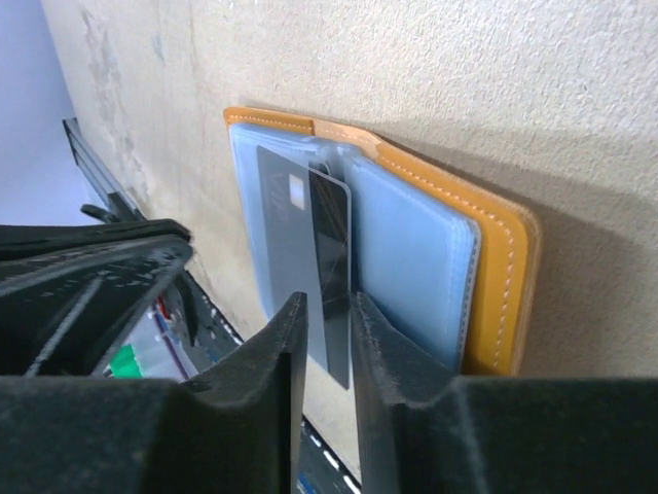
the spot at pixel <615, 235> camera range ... 0.089 meters
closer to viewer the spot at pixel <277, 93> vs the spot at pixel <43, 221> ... The spot at pixel <277, 93>
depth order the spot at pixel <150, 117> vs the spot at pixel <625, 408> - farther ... The spot at pixel <150, 117>
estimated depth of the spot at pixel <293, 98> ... 0.162 meters
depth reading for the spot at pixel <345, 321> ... 0.153 meters
